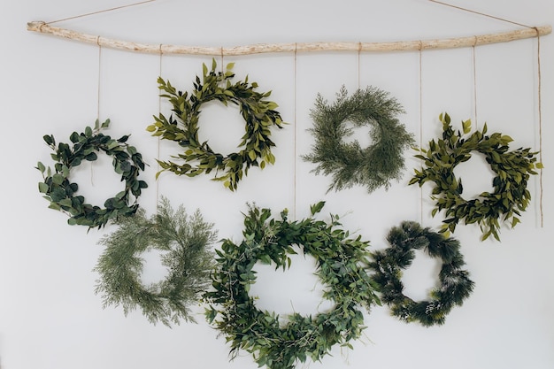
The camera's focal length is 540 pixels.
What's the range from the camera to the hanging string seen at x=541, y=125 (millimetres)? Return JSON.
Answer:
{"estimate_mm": 1912}
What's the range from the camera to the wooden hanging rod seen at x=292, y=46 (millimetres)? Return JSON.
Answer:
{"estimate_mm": 1901}
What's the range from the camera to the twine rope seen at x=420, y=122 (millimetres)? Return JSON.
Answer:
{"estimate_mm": 1921}
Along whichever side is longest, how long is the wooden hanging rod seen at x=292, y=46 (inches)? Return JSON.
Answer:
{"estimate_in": 72.1}
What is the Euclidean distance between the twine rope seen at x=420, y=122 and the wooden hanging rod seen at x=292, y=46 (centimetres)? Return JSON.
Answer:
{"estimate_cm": 52.6}
